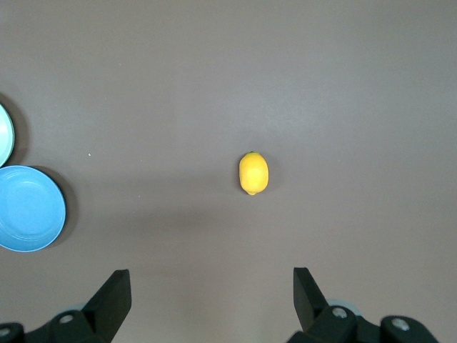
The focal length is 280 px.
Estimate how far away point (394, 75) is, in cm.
58.6
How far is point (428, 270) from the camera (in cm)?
64.3
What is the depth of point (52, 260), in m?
0.653
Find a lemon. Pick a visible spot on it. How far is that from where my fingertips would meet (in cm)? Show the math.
Where the fingertips would meet: at (212, 273), depth: about 16.4 cm
Lemon: at (253, 174), depth: about 55.3 cm
Forward = object depth - fingertip depth = 55.3 - 16.4 = 38.9 cm
Right of the fingertips: about 5.6 cm
Down from the fingertips: about -5.7 cm
Straight-line distance = sqrt(forward^2 + right^2 + down^2) = sqrt(38.9^2 + 5.6^2 + (-5.7)^2) = 39.7 cm
